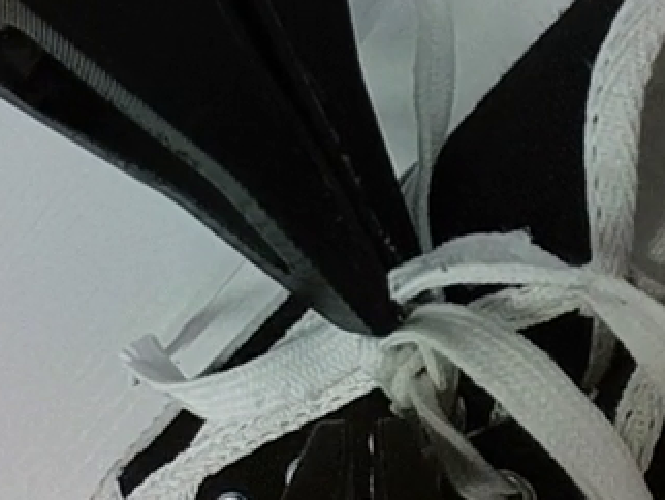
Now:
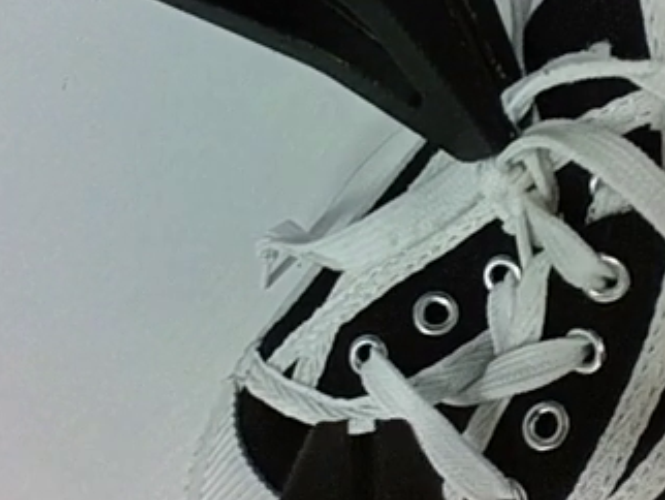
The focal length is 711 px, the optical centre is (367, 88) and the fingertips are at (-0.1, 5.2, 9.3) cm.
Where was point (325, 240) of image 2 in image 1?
[183, 384]
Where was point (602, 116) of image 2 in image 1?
[520, 297]
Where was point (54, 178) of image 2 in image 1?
out of view
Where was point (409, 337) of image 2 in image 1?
out of view
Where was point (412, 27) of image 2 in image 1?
[273, 207]
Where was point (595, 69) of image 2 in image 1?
[509, 273]
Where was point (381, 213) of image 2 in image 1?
[246, 368]
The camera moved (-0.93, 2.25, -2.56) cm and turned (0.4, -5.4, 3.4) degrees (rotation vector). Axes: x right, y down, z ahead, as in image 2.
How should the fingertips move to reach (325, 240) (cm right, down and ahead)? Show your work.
In image 1: (183, 384)
Lens distortion: too large to triangulate
Depth ≈ 14.1 cm
Right of the camera = (x − centre x) × depth / focal length = (325 − 367) × 14.1 / 711 = -0.8 cm
Down from the camera = (y − centre y) × depth / focal length = (240 − 88) × 14.1 / 711 = 3.0 cm
From the fingertips = (right, down, depth) − fingertips = (-0.8, 3.0, 14.1) − (-0.1, 5.2, 9.3) = (-0.7, -2.2, 4.8) cm
Would closing now pinch that exact spot? no
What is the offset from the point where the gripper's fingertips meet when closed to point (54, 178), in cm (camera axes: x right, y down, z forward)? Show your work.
In image 1: out of view, so can't triangulate
Depth ≈ 24.7 cm
Right of the camera ≈ -11.7 cm
Down from the camera ≈ 3.4 cm
From the fingertips = (right, down, depth) − fingertips = (-11.7, 3.4, 24.7) − (-0.1, 5.2, 9.3) = (-11.6, -1.8, 15.4) cm
Would closing now pinch that exact spot? no
